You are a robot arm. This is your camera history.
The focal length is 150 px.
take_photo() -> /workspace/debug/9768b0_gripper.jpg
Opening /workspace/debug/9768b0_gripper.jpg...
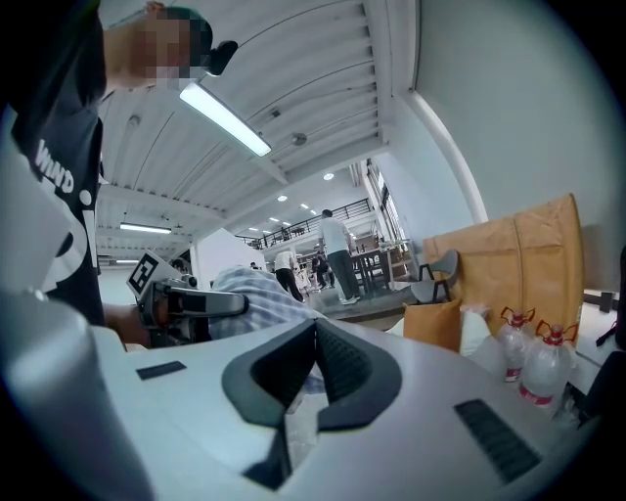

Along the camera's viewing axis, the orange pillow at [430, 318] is 0.67 m out.
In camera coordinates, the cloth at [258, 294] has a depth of 0.18 m.
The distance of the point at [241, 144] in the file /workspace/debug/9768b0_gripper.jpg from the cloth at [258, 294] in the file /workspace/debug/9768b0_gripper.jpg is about 2.11 m.
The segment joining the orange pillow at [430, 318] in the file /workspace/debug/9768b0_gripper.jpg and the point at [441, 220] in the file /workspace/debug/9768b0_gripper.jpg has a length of 1.29 m.
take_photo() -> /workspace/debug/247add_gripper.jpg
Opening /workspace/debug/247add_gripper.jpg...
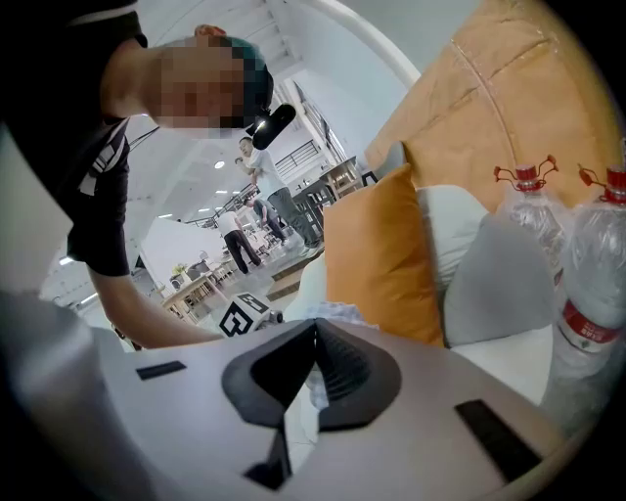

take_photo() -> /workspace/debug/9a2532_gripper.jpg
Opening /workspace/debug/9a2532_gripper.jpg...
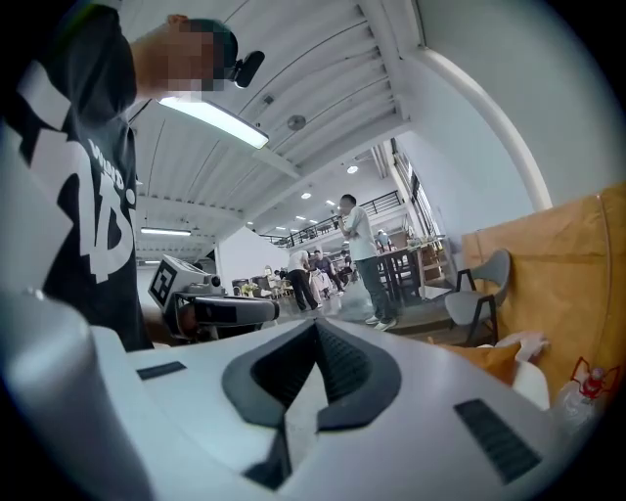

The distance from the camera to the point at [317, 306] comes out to 2.87 m.
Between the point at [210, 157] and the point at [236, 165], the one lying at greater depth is the point at [236, 165].
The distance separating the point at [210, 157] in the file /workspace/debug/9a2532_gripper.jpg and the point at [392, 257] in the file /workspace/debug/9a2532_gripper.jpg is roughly 3.13 m.
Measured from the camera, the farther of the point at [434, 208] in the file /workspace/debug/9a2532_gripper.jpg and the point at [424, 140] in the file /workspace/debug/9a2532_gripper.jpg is the point at [434, 208] in the file /workspace/debug/9a2532_gripper.jpg.
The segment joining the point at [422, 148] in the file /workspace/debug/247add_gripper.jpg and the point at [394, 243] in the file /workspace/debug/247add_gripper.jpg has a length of 0.87 m.
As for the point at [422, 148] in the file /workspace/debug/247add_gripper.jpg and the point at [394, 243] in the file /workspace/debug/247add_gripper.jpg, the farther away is the point at [422, 148] in the file /workspace/debug/247add_gripper.jpg.
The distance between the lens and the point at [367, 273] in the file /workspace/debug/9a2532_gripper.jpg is 1.63 m.
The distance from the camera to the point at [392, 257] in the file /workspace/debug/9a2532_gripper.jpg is 2.22 m.
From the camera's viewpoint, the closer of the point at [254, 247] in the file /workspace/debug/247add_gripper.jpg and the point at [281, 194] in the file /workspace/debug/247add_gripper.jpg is the point at [281, 194] in the file /workspace/debug/247add_gripper.jpg.
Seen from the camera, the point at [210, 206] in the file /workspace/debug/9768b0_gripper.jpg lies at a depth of 2.89 m.
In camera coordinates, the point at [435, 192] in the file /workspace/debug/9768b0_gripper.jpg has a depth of 1.31 m.
